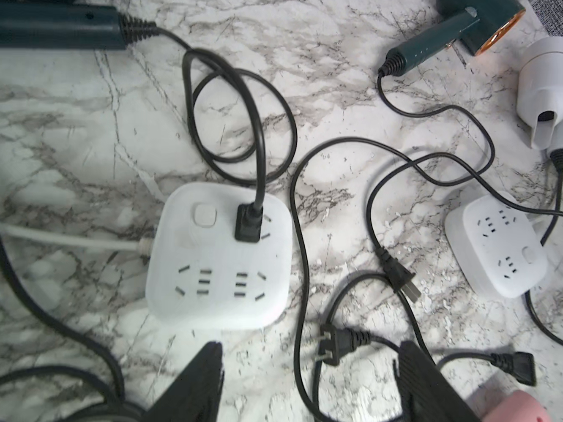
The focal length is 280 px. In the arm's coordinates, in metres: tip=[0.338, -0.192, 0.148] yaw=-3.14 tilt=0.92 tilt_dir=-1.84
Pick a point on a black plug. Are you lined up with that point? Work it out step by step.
Black plug: at (342, 341)
Going straight down, the gripper lands at: (244, 336)
Error right in the picture ≈ 0.073 m
Error up in the picture ≈ -0.004 m
Picture right, in the arm's axes = (cos(yaw), sin(yaw)) = (cos(-3.14), sin(-3.14)) = (-1.000, -0.002)
Picture up, in the arm's axes = (-sin(yaw), cos(yaw)) = (0.002, -1.000)
Move = error right * picture right + error up * picture up = 0.073 * (-1.000, -0.002) + (-0.004) * (0.002, -1.000) = (-0.073, 0.004) m
New position = tip + move = (0.338, -0.192) + (-0.073, 0.004) = (0.265, -0.188) m
Distance to move = sqrt((-0.073)^2 + 0.004^2) = 0.073 m
Lined up (within 0.02 m)? 0.073 >= 0.02, so no
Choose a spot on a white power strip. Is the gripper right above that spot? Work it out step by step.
White power strip: at (497, 249)
Going straight down, the gripper lands at: (244, 336)
Error right in the picture ≈ 0.243 m
Error up in the picture ≈ 0.072 m
Picture right, in the arm's axes = (cos(yaw), sin(yaw)) = (cos(-3.14), sin(-3.14)) = (-1.000, -0.002)
Picture up, in the arm's axes = (-sin(yaw), cos(yaw)) = (0.002, -1.000)
Move = error right * picture right + error up * picture up = 0.243 * (-1.000, -0.002) + 0.072 * (0.002, -1.000) = (-0.243, -0.072) m
New position = tip + move = (0.338, -0.192) + (-0.243, -0.072) = (0.095, -0.264) m
Distance to move = sqrt((-0.243)^2 + (-0.072)^2) = 0.253 m
Lined up (within 0.02 m)? 0.253 >= 0.02, so no
